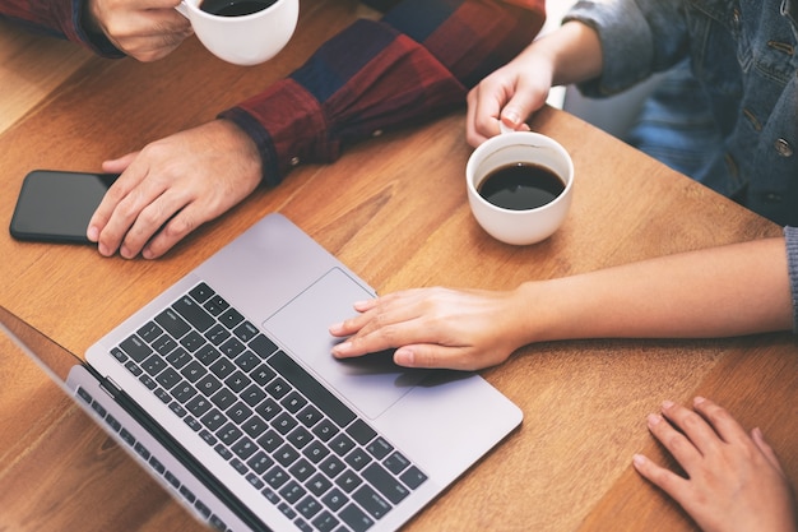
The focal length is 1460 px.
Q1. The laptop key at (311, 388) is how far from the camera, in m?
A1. 1.18 m

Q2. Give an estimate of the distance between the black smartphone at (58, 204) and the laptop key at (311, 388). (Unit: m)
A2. 0.30 m

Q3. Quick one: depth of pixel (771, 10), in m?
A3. 1.29 m

